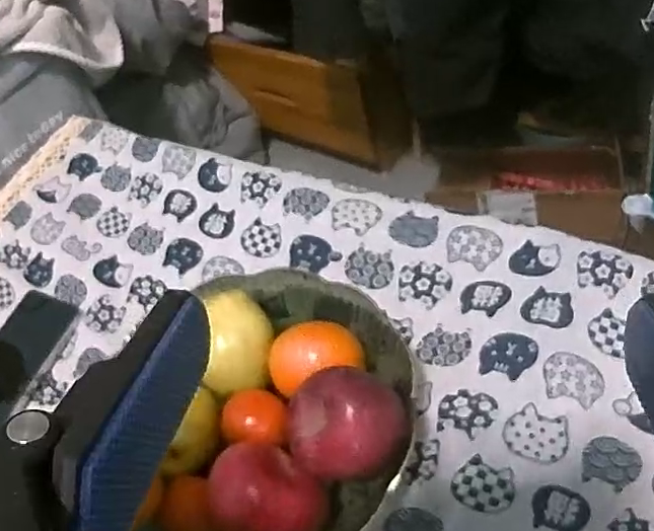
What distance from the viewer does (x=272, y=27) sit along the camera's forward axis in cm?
102.3

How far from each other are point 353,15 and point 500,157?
1.092ft

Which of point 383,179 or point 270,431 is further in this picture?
point 383,179

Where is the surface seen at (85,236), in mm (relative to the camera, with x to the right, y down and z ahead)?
(-243, -20, 600)

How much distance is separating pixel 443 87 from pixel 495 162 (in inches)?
11.14

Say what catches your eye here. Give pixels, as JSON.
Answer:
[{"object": "bowl", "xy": [373, 507]}]

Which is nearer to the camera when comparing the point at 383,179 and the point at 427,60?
the point at 427,60

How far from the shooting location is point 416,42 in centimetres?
61.5

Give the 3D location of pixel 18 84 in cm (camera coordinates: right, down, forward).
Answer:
(-36.2, -18.8, 63.9)

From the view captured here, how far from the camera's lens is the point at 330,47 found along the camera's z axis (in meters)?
0.74

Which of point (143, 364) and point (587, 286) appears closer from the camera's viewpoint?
point (143, 364)

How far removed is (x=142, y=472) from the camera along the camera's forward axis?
0.08m

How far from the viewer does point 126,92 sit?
0.92 m

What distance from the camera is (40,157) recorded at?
668 mm

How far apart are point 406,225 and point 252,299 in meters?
0.13

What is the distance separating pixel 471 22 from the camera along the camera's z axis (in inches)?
23.01

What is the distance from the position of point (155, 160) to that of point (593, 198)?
53.1 cm

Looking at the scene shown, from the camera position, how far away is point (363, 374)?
363 mm
